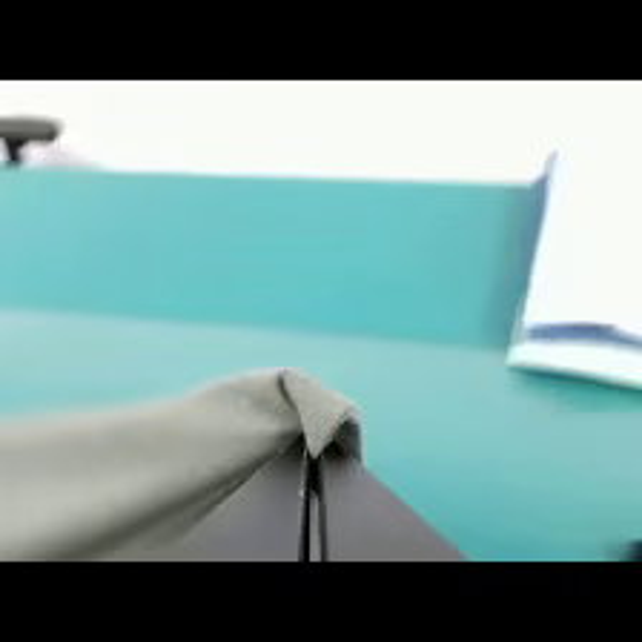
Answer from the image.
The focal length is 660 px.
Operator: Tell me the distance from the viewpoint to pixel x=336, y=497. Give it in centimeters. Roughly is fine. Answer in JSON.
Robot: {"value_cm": 13}
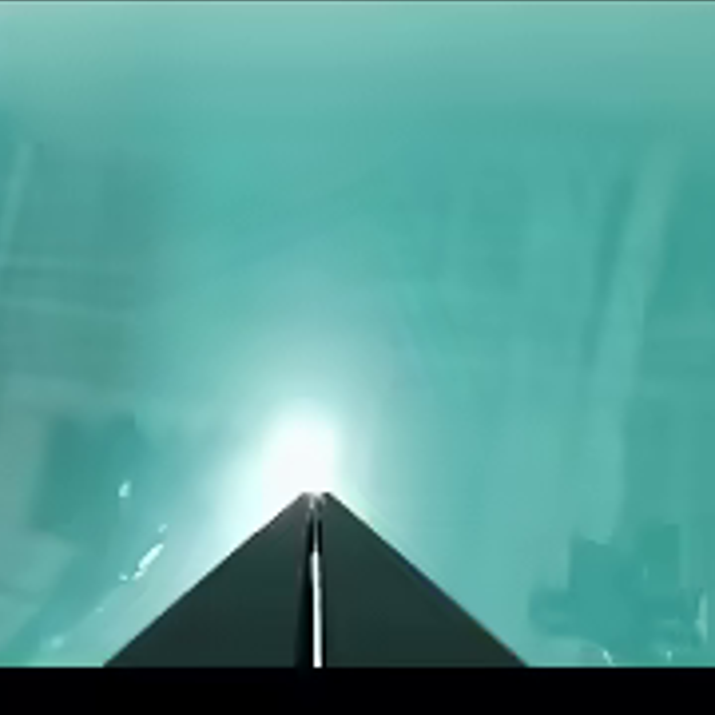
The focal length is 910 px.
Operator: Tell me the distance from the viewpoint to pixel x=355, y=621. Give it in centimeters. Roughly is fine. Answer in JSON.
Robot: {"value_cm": 11}
